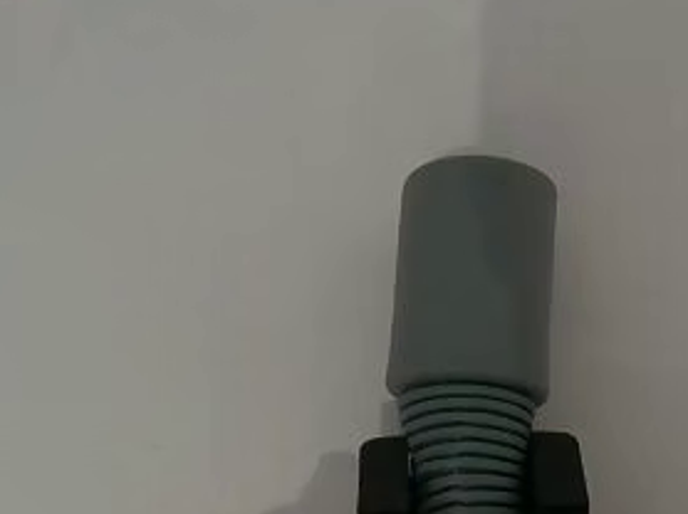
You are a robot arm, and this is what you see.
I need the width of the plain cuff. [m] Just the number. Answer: 0.028
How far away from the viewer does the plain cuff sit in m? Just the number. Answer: 0.175
